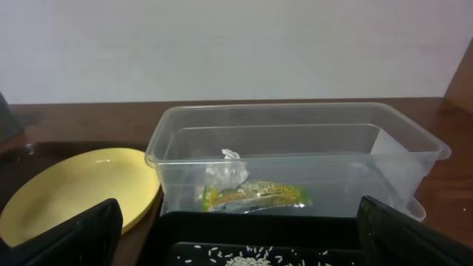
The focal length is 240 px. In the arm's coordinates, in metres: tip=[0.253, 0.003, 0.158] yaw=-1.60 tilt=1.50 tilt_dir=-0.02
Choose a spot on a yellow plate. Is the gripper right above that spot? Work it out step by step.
Yellow plate: at (106, 174)
Going straight down, the gripper lands: below the picture
Offset right in the picture: about -0.206 m
Offset up in the picture: about 0.223 m
Picture right, in the arm's axes = (cos(yaw), sin(yaw)) = (cos(-1.60), sin(-1.60)) = (-0.029, -1.000)
Picture up, in the arm's axes = (-sin(yaw), cos(yaw)) = (1.000, -0.029)
Move = offset right * picture right + offset up * picture up = -0.206 * (-0.029, -1.000) + 0.223 * (1.000, -0.029) = (0.229, 0.200) m
New position = tip + move = (0.253, 0.003) + (0.229, 0.200) = (0.482, 0.203) m
Length of the move = sqrt(0.229^2 + 0.200^2) = 0.304 m
Lined up (within 0.02 m)? 0.304 >= 0.02, so no
